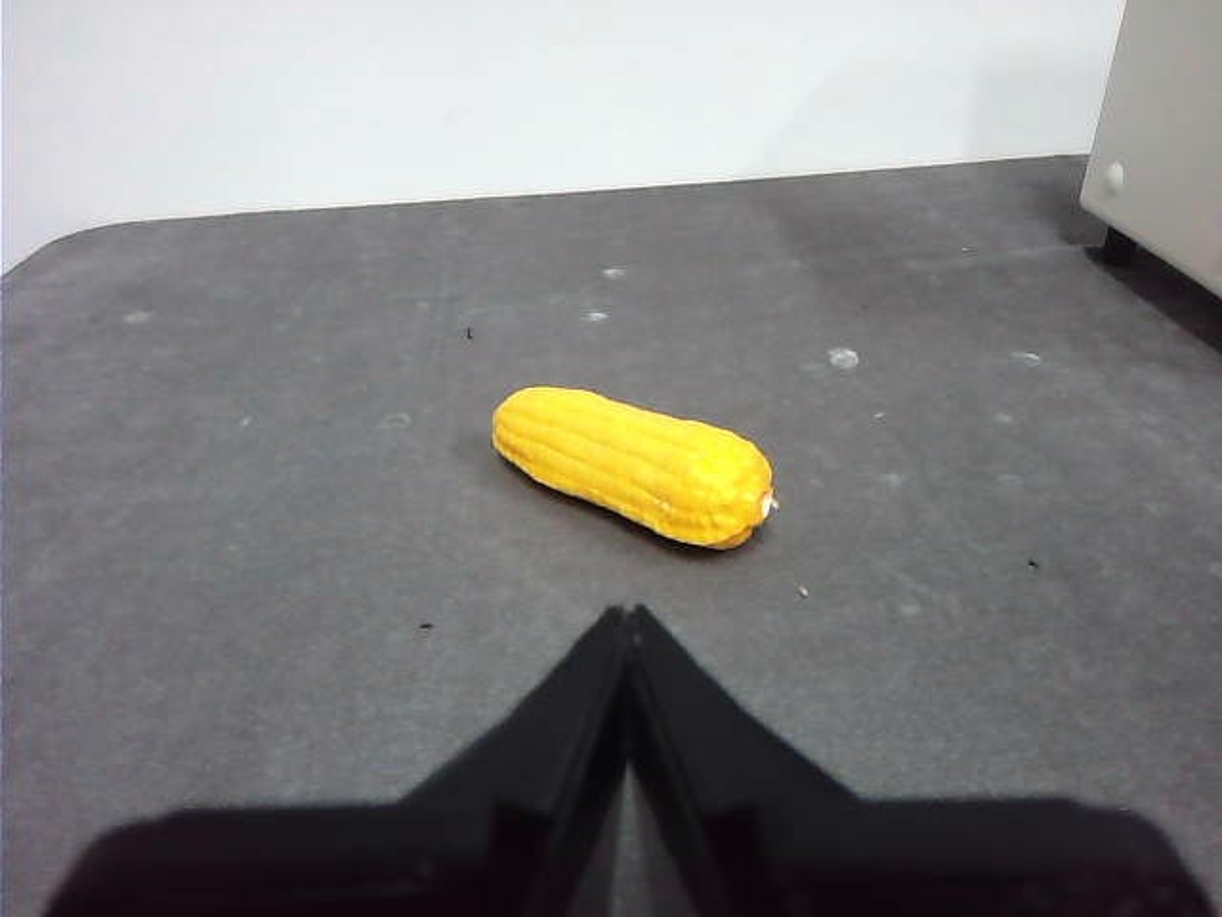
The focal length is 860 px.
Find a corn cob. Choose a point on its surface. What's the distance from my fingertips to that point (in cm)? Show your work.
Where the fingertips would meet: at (632, 668), depth ~ 12.3 cm
Corn cob: at (634, 463), depth ~ 32.1 cm
Forward = object depth - fingertip depth = 32.1 - 12.3 = 19.8 cm
Right of the fingertips ~ 0.3 cm
Down from the fingertips ~ -2.8 cm
Total distance = sqrt(forward**2 + right**2 + down**2) = sqrt(19.8**2 + 0.3**2 + (-2.8)**2) = 20.0 cm
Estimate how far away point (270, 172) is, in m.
0.706
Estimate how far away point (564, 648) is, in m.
0.290
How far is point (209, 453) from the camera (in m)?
0.402
